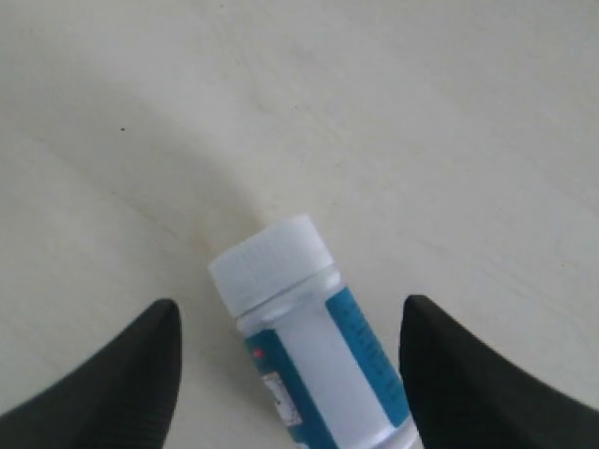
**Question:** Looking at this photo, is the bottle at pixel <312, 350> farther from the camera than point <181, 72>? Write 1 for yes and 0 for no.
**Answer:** 0

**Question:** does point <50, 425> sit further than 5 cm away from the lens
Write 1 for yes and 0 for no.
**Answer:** 1

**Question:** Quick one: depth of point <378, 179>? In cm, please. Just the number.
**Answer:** 18.8

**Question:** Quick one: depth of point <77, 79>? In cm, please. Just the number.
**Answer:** 17.8

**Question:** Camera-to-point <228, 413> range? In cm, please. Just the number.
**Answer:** 16.3

